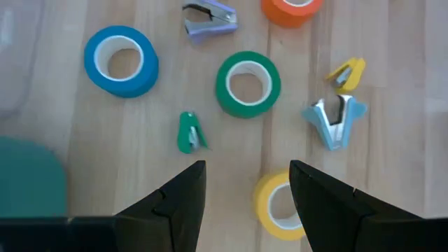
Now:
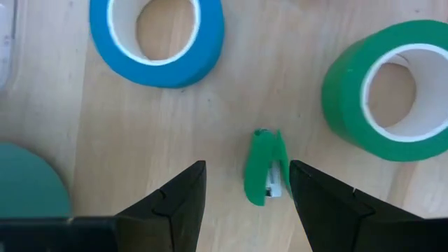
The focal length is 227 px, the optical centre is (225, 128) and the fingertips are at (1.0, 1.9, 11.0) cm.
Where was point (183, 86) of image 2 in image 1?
[137, 95]
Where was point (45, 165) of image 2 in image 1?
[50, 156]
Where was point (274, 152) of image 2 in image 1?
[190, 120]
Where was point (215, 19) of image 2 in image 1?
[152, 57]
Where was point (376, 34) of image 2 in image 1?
[228, 58]
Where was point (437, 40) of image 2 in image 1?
[255, 59]
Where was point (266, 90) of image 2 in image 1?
[185, 93]
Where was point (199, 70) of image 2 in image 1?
[145, 82]
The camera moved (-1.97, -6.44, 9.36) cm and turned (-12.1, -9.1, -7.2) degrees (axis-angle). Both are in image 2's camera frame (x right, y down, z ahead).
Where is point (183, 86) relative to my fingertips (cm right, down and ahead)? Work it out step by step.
Match in image 1: (137, 95)
Lens distortion: small
Without the rotation = (137, 95) rotated by (12.1, 9.1, 7.2) degrees = (180, 38)
Shift in y = 38 − 86 = -48 px
Pixels from centre = 38 − 128 = -90 px
Depth = (focal length × move down − pixels from centre × move ahead) / shift = (227 × (-6.44) − (-90) × 9.36) / (-48) = (-1461.88 − (-842.4)) / (-48) = -619.48 / (-48) = 12.9 cm
Right of the camera = (x − centre x) × depth / focal length = (183 − 225) × 12.9 / 227 = -2.4 cm
Down from the camera = (y − centre y) × depth / focal length = (86 − 128) × 12.9 / 227 = -2.4 cm
From the fingertips = (right, down, depth) − fingertips = (-2.4, -2.4, 12.9) − (1.0, 1.9, 11.0) = (-3.4, -4.3, 1.9) cm
Is that point where the fingertips would close? no
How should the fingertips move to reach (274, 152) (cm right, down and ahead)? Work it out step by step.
Match in image 1: (190, 120)
Lens distortion: small
Without the rotation = (190, 120) rotated by (12.1, 9.1, 7.2) degrees = (230, 69)
Shift in y = 69 − 152 = -83 px
Pixels from centre = 69 − 128 = -59 px
Depth = (focal length × move down − pixels from centre × move ahead) / shift = (227 × (-6.44) − (-59) × 9.36) / (-83) = (-1461.88 − (-552.24)) / (-83) = -909.64 / (-83) = 11.0 cm
Right of the camera = (x − centre x) × depth / focal length = (274 − 225) × 11.0 / 227 = 2.4 cm
Down from the camera = (y − centre y) × depth / focal length = (152 − 128) × 11.0 / 227 = 1.2 cm
From the fingertips = (right, down, depth) − fingertips = (2.4, 1.2, 11.0) − (1.0, 1.9, 11.0) = (1.4, -0.7, 0.0) cm
Is that point where the fingertips would close? yes
